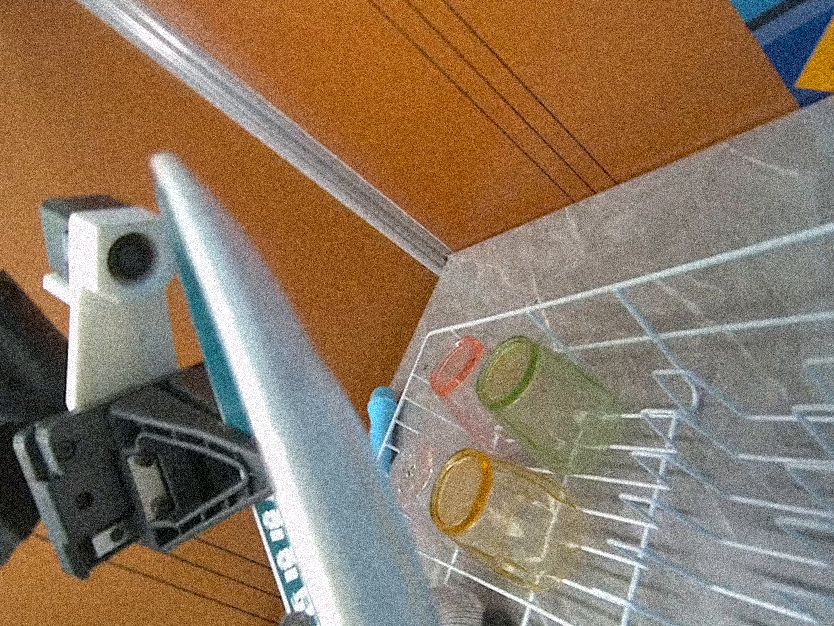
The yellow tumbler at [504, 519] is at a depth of 345 mm.
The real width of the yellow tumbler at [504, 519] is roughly 74 mm.
